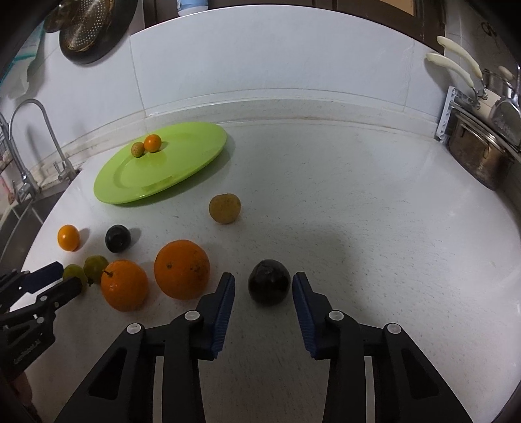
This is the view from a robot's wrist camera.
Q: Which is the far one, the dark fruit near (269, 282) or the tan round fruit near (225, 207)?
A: The tan round fruit.
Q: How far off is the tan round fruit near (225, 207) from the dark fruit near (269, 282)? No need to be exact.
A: 3 inches.
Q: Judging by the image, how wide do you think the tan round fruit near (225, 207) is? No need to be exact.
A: 1 inch.
